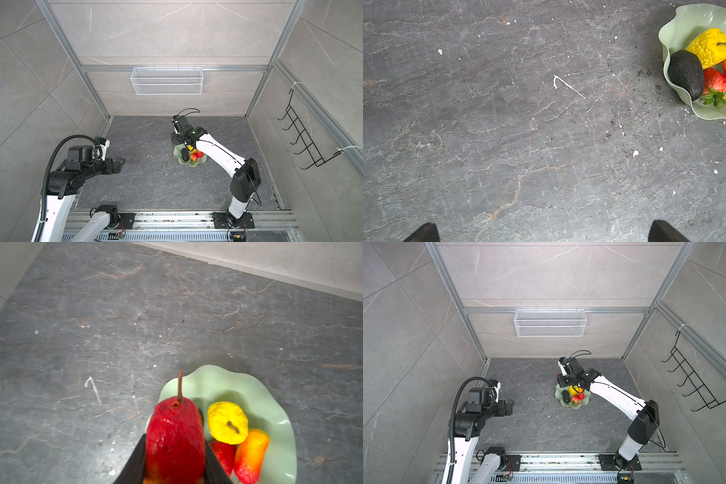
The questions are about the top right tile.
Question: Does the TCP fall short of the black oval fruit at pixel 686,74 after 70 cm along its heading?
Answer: No.

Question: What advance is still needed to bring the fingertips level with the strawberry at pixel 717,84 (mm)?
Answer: That'd be 316 mm.

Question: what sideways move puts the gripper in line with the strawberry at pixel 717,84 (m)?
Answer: 0.314 m to the right.

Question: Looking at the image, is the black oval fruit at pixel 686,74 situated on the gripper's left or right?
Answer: I'm going with right.

